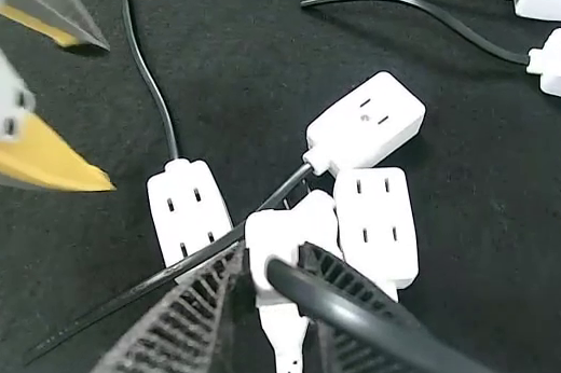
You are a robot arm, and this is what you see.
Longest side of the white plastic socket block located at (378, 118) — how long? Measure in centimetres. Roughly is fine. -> 5 cm.
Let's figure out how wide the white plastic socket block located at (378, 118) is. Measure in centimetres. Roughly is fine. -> 3 cm.
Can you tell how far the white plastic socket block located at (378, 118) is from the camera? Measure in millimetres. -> 214 mm.
